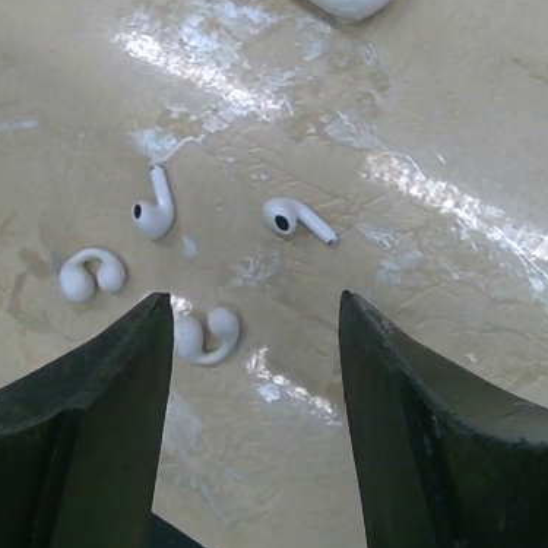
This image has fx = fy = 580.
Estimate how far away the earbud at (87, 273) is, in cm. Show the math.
Real size ≈ 2.7 cm
Endpoints: (60, 283), (121, 263)
Size in the image = √((121 - 60)² + (283 - 263)²) = 64 px
Distance from the camera = focal length · real size / size in the image = 580 · 2.7 / 64 = 24.5 cm
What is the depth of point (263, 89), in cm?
24.4
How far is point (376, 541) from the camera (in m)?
0.102
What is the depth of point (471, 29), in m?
0.228
